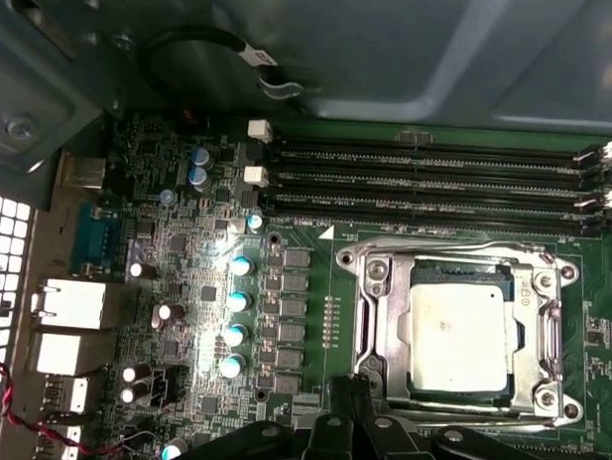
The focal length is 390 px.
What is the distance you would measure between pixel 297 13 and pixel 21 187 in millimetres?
110

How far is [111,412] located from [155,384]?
0.028 metres

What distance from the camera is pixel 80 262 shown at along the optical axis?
16.5cm

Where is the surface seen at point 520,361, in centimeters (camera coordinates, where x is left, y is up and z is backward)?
(-8.5, -5.2, -15.4)

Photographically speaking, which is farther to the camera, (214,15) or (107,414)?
(107,414)

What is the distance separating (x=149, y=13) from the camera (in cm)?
12.3

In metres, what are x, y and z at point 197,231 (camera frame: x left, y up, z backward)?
(0.048, -0.001, -0.175)

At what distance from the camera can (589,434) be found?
6.12 inches

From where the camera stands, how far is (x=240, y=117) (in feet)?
0.605

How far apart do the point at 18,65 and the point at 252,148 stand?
0.081 metres

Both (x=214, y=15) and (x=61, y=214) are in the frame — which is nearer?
(x=214, y=15)

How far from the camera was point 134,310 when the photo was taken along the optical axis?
169 mm

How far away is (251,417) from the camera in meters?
0.161

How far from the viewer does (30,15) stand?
0.099 meters

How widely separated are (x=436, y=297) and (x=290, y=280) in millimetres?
60

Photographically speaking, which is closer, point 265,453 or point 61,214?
point 265,453

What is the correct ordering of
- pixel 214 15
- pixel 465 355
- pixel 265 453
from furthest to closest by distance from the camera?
pixel 465 355 > pixel 214 15 > pixel 265 453

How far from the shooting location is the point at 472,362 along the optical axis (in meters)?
0.154

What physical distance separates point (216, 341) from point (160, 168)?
8.2 centimetres

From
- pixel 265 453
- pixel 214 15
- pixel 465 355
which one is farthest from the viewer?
pixel 465 355

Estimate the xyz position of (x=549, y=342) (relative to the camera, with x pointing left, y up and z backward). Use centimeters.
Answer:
(-9.8, -4.5, -15.6)

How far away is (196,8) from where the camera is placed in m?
0.121

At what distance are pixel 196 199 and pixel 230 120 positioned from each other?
4.0 cm
